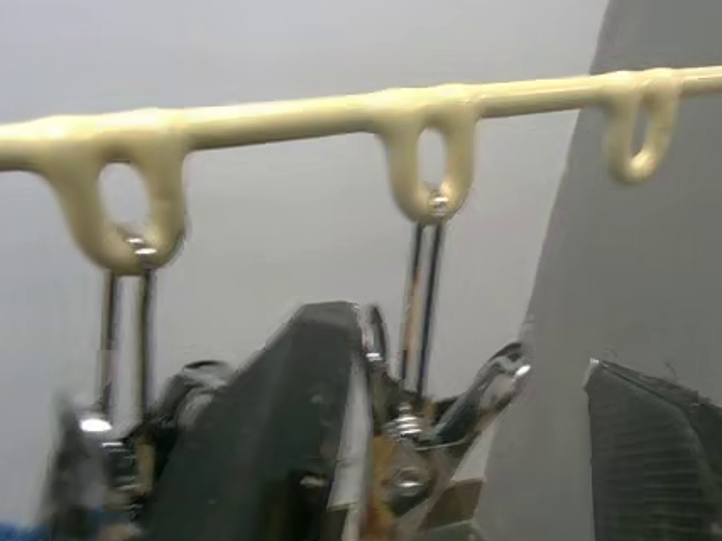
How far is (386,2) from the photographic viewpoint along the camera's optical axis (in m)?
0.769

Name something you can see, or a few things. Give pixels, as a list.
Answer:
- clip (411, 475)

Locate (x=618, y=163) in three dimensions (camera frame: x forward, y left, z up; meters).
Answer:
(0.134, -0.053, 0.022)

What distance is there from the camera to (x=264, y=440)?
0.227 ft

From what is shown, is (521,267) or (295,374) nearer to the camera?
(295,374)

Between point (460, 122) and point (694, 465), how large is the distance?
6.2 centimetres

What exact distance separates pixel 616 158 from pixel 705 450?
0.077 m

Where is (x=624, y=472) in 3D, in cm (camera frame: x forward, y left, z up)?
(8.0, -3.4, -2.6)

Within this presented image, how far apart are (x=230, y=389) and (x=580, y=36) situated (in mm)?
908

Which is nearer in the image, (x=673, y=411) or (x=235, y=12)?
(x=673, y=411)

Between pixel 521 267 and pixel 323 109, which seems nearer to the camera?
pixel 323 109

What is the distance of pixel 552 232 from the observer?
0.980 m

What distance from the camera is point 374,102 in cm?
10.0

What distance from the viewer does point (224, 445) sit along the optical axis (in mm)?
69

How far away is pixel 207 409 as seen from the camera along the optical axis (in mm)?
73

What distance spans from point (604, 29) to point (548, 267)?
0.345m

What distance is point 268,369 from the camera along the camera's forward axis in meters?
0.081

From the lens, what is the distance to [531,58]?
0.857 m
